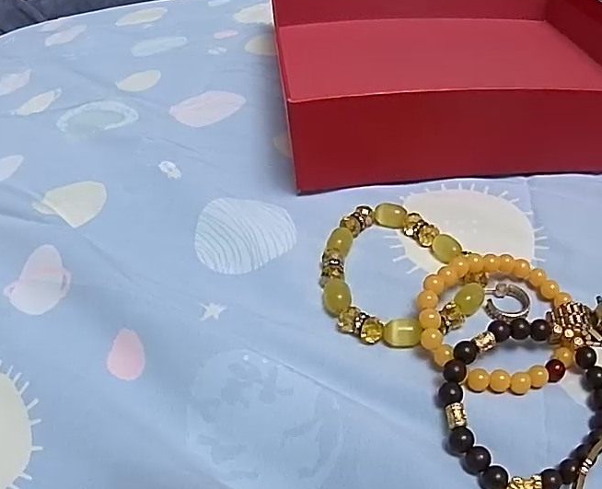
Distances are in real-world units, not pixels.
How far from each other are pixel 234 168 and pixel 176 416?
0.145 m

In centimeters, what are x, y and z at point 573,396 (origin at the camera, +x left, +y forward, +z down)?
(-9.3, 17.3, 4.9)

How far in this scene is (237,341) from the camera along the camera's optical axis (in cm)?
20.3

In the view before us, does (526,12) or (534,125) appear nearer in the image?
(534,125)

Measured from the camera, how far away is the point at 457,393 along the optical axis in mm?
169

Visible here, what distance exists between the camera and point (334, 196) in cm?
26.5

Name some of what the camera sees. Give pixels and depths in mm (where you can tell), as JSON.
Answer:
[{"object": "yellow-green bead bracelet", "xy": [386, 280]}, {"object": "empty red box", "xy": [499, 123], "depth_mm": 245}, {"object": "orange bead bracelet", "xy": [508, 381]}, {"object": "dark bead bracelet", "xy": [453, 418]}, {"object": "gold chain", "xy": [600, 326]}]

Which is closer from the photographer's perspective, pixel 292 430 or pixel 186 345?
pixel 292 430

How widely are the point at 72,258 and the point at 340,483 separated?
0.529ft

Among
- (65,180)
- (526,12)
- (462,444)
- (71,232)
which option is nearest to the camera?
(462,444)

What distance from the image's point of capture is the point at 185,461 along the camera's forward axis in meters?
0.167

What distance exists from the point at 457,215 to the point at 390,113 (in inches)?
2.13

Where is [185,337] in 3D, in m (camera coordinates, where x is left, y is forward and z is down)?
(0.043, 0.206, 0.034)

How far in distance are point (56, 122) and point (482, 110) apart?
0.279 metres

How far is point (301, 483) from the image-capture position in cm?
15.8

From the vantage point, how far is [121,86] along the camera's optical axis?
39.4cm

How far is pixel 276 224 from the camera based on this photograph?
253 millimetres

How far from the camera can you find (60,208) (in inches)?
11.09
